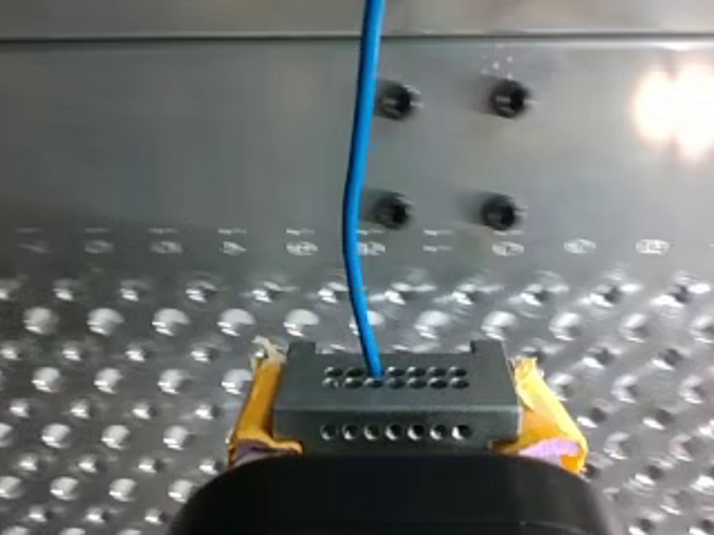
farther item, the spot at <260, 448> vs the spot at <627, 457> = The spot at <627, 457>.
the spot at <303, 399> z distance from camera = 0.11 meters.
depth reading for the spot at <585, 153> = 0.18 meters.
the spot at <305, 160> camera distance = 0.19 meters.
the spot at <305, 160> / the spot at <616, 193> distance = 0.09 meters.
